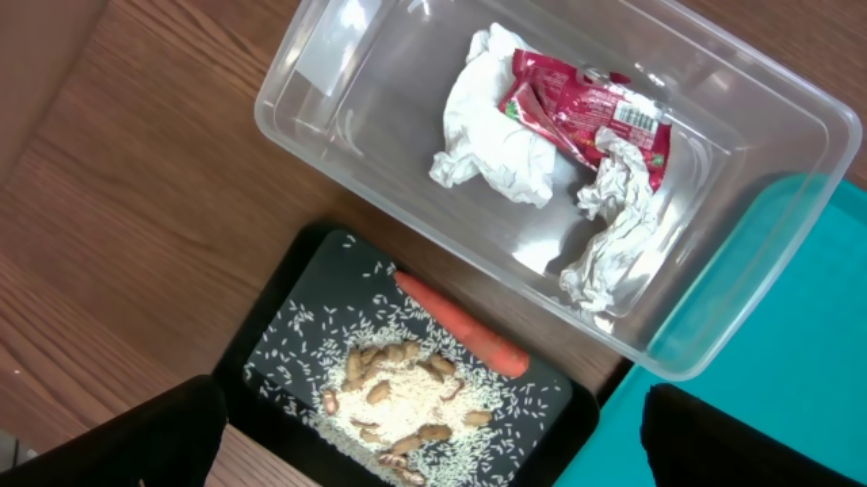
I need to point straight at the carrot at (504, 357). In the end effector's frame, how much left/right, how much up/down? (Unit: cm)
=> Right by 5 cm / down by 16 cm.
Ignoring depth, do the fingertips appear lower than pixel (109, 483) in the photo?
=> Nope.
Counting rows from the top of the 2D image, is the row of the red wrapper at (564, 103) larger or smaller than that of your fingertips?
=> Smaller.
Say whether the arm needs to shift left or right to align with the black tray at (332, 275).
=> Left.
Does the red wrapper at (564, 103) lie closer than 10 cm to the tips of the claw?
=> Nope.
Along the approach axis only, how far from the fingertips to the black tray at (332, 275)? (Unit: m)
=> 0.25 m.
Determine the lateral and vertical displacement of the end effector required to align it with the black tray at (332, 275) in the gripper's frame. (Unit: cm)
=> Left by 9 cm / down by 12 cm.
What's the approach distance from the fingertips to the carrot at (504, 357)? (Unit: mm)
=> 200 mm.
